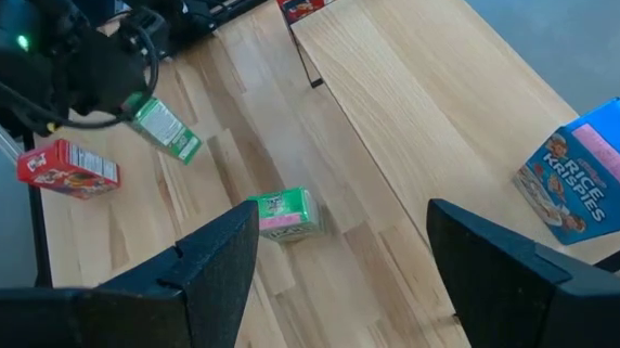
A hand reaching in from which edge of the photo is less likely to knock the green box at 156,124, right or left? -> right
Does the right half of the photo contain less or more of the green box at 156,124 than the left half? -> less
